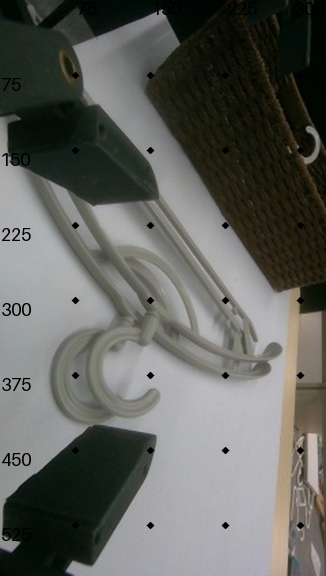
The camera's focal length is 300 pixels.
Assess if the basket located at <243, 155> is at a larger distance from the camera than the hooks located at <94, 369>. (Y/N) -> Y.
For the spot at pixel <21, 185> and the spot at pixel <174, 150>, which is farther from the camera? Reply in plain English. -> Between the spot at pixel <21, 185> and the spot at pixel <174, 150>, the more distant from the lens is the spot at pixel <174, 150>.
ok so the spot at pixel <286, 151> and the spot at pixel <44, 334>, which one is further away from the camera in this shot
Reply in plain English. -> Of the pair the spot at pixel <286, 151> and the spot at pixel <44, 334>, the one farther out is the spot at pixel <286, 151>.
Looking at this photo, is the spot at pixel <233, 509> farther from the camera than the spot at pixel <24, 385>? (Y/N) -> Y.
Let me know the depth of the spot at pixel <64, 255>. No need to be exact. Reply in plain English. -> The camera sees the spot at pixel <64, 255> at a depth of 22 cm.
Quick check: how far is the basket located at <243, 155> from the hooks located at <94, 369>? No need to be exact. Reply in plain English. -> The direct distance between the basket located at <243, 155> and the hooks located at <94, 369> works out to 31 cm.
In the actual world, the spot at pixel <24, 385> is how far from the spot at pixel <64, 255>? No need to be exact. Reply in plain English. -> The estimated distance from the spot at pixel <64, 255> to the spot at pixel <24, 385> is 9 cm.
